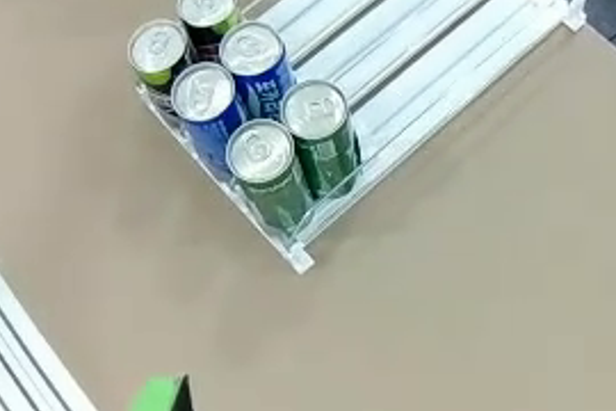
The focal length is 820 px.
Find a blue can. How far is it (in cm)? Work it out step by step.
Position in the image: (252, 51)
Endpoints: (236, 83), (285, 59)
Size in the image = sqrt((285 - 236)**2 + (83 - 59)**2) = 55 px
Real size ~ 4.3 cm
Depth = focal length * real size / size in the image = 820 * 4.3 / 55 = 64.1 cm
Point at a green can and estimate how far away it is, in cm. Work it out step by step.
Position in the image: (313, 108)
Endpoints: (298, 148), (351, 127)
Size in the image = sqrt((351 - 298)**2 + (148 - 127)**2) = 57 px
Real size ~ 4.4 cm
Depth = focal length * real size / size in the image = 820 * 4.4 / 57 = 63.3 cm
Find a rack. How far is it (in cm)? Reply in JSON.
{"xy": [409, 10], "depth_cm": 81.0}
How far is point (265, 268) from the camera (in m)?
0.718
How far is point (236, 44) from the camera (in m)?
0.643
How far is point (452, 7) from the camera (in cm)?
81.0
